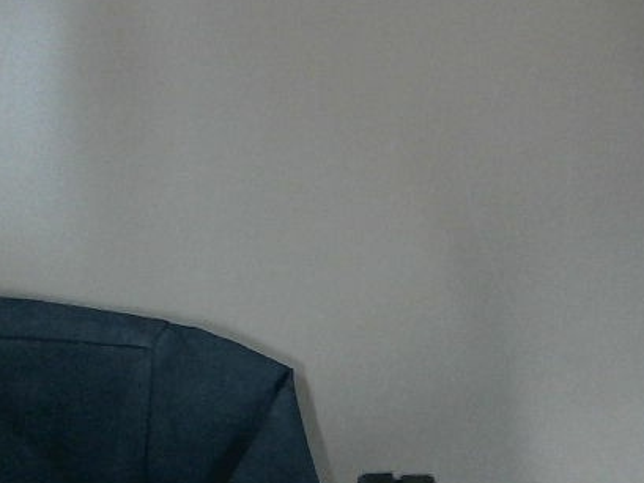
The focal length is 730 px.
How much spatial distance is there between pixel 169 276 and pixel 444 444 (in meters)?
0.112

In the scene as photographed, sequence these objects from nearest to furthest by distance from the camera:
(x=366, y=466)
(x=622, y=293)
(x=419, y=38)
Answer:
(x=366, y=466)
(x=622, y=293)
(x=419, y=38)

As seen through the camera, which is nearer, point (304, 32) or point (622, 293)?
point (622, 293)

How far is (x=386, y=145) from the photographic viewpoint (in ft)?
0.929

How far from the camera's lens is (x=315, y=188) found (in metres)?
0.279

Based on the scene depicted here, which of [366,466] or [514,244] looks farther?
[514,244]

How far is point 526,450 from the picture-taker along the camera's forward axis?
9.54 inches

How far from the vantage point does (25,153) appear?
0.906 ft

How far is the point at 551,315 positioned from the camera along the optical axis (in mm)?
263

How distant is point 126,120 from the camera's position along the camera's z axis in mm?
281

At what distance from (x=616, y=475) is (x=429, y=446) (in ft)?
0.207

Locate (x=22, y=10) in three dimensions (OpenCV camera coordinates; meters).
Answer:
(-0.119, -0.092, 0.294)

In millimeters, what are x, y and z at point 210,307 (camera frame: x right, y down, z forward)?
(-39, 23, 258)

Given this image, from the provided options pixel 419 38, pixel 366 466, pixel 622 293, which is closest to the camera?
pixel 366 466

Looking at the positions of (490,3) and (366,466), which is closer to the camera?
(366,466)

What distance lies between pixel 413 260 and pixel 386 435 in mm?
65

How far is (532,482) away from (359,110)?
150 mm

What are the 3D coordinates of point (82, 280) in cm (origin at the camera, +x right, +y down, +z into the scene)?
(-8.4, 1.4, 25.9)

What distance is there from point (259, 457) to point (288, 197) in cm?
9.7

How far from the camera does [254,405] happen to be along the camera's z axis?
0.239m

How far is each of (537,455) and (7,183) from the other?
0.697 ft

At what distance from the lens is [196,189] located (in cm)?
27.4

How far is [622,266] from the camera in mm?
268
